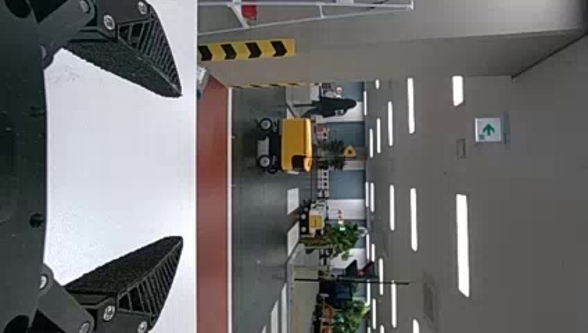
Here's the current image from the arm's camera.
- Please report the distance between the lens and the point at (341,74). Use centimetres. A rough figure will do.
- 263 centimetres
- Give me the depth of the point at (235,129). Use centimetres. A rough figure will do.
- 335 centimetres
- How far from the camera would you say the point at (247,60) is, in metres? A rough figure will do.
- 2.32 metres
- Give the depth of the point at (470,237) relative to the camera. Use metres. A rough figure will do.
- 3.59 metres
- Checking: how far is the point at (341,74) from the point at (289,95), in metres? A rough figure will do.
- 4.32 metres
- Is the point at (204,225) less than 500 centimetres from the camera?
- yes
